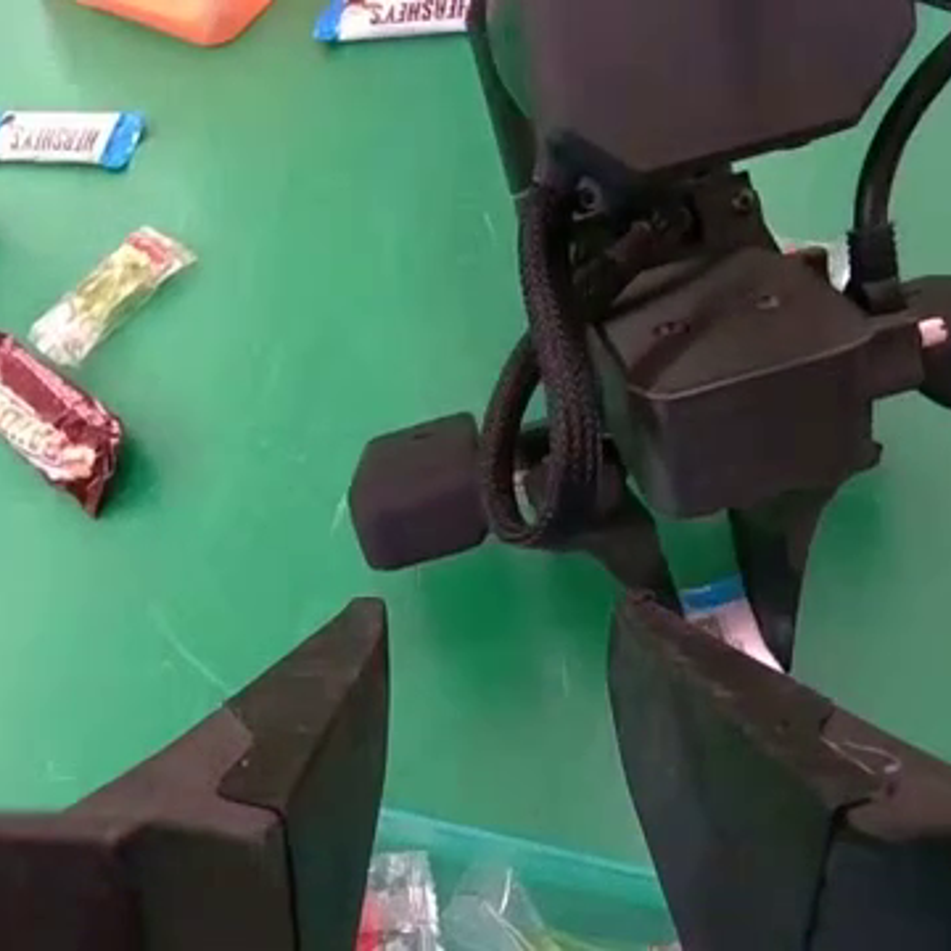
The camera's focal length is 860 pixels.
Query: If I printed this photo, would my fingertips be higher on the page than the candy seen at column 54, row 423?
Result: No.
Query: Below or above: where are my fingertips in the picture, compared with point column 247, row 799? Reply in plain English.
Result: In the picture, the fingertips are above point column 247, row 799.
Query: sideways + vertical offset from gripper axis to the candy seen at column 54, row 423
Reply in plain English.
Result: Go 0.155 meters left and 0.037 meters down.
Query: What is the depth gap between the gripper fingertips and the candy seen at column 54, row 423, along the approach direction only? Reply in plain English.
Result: 0.225 meters.
